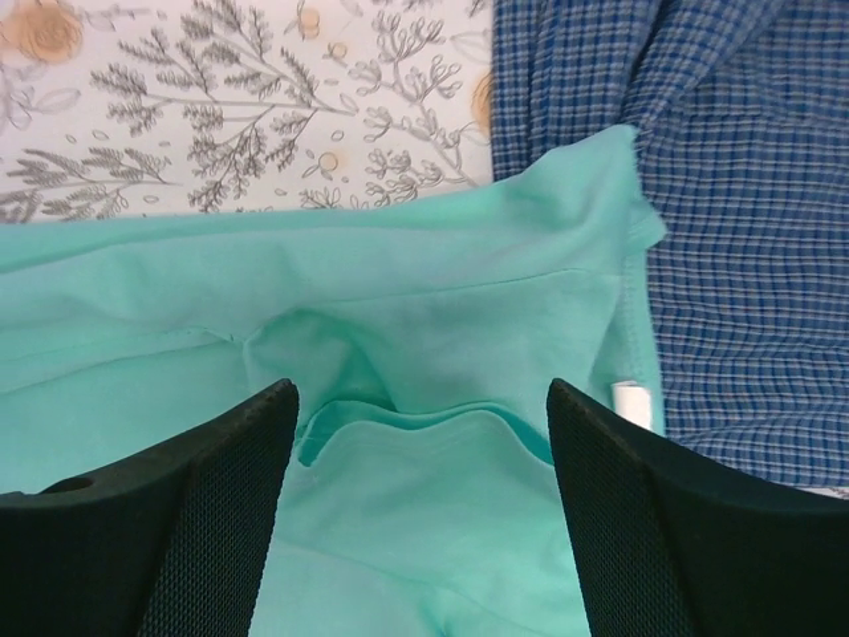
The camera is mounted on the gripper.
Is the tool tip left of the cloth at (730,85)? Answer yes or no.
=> Yes
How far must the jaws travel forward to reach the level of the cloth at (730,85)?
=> 6.7 in
